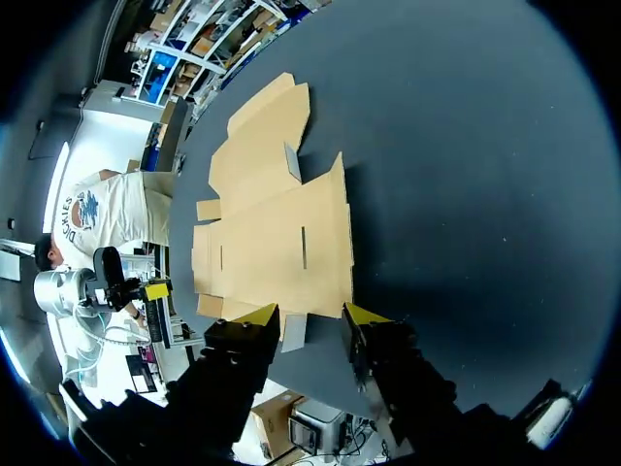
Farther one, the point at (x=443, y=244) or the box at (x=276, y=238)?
The box at (x=276, y=238).
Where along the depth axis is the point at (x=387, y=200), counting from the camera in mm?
160mm.
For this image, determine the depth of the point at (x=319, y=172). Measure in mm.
207mm.
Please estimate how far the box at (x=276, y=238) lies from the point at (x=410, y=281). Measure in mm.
158mm.
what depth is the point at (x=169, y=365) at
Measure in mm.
2072mm.
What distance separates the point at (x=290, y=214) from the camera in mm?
229mm.
